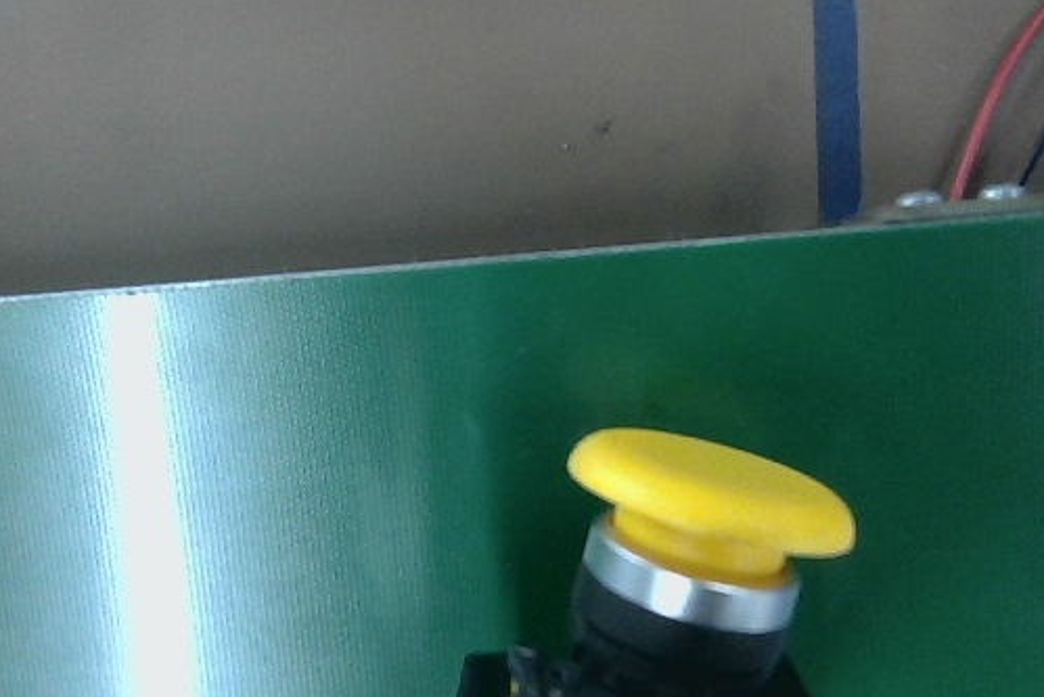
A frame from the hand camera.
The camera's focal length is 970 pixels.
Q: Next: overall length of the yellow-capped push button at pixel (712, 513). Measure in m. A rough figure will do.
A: That's around 0.04 metres.
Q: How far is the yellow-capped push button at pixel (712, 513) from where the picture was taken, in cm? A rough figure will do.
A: It's 14 centimetres away.
